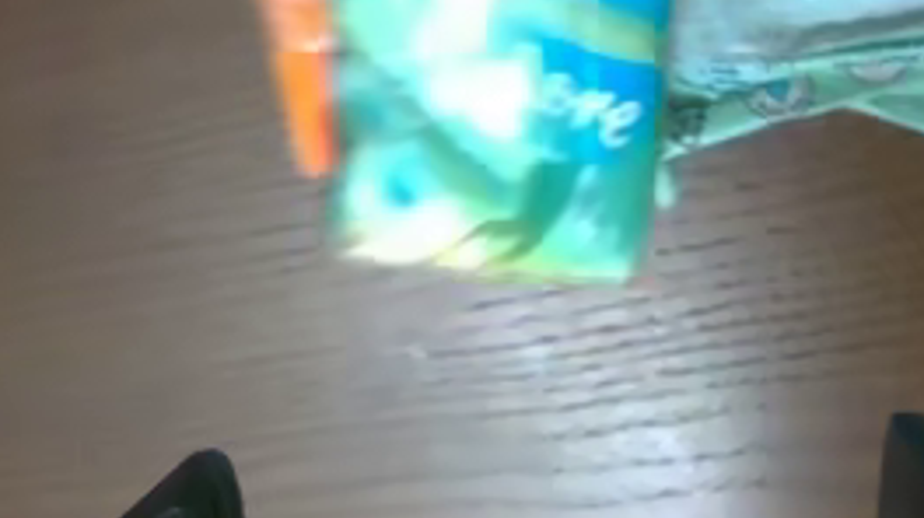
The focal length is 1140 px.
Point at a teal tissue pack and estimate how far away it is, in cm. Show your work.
Pixel: (488, 36)
Endpoints: (333, 28), (665, 48)
Size in the image = √((665 - 333)² + (48 - 28)²) = 333 px
Physical size ≈ 5.0 cm
Distance = focal length × physical size / size in the image = 1140 × 5.0 / 333 = 17.1 cm
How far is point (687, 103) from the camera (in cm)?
19.9
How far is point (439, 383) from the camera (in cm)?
25.6
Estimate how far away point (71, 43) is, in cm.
23.1
